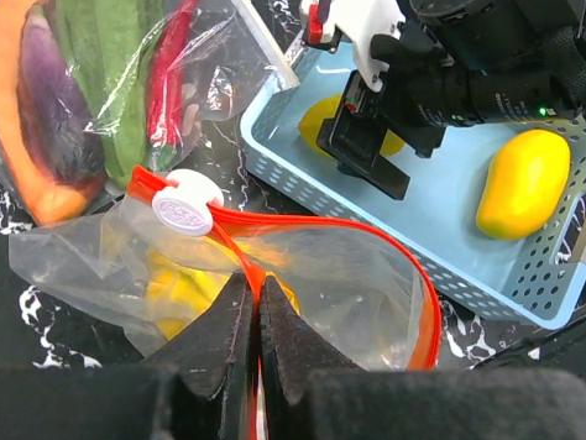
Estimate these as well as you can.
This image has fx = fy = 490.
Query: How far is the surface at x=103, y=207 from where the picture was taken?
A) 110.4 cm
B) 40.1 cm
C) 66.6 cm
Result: B
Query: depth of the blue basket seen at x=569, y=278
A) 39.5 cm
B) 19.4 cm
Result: A
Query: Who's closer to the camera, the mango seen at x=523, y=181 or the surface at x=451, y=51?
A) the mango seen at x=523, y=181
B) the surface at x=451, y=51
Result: B
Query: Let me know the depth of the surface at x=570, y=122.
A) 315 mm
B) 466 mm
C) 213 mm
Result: B
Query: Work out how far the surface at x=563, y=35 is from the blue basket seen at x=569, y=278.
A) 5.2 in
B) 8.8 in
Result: B
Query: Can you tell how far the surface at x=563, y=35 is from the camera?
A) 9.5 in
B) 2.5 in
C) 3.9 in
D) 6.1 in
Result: A
